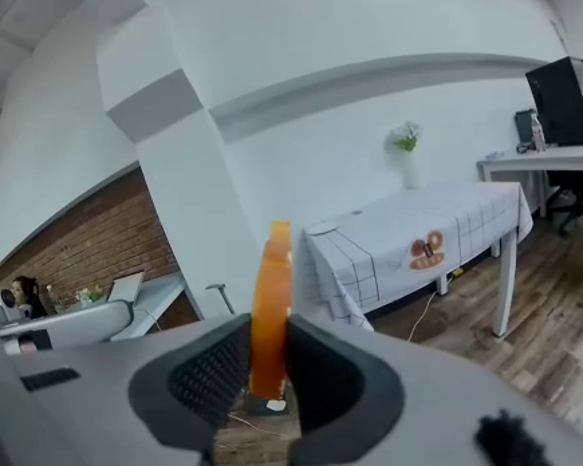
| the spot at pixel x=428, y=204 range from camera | 70.4 centimeters |
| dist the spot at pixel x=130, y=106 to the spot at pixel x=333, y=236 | 93.0 centimeters |
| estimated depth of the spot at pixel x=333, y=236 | 73.9 centimeters |
